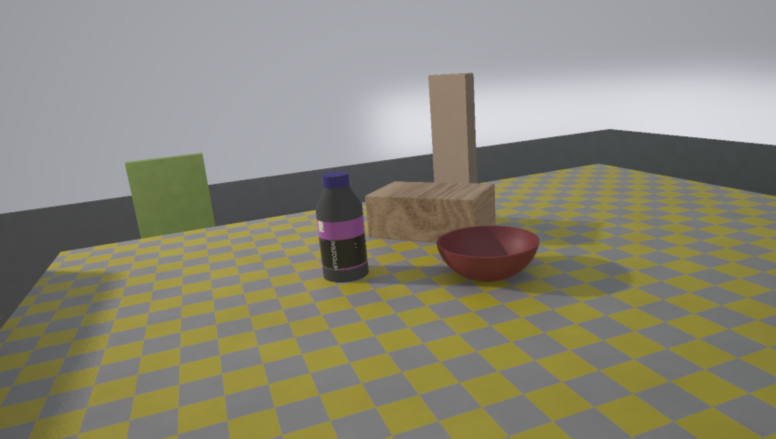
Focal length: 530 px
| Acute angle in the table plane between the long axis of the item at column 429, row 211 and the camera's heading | 62° |
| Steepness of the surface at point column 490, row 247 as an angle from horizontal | 50° |
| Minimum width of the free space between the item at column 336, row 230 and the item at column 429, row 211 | 4.0 inches |
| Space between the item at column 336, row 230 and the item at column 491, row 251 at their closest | 3.2 inches |
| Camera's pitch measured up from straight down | 74° |
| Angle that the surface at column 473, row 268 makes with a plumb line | 26° |
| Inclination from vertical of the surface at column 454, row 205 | 0° |
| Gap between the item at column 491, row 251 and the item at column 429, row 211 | 1.5 inches |
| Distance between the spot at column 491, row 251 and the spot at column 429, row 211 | 4.3 inches |
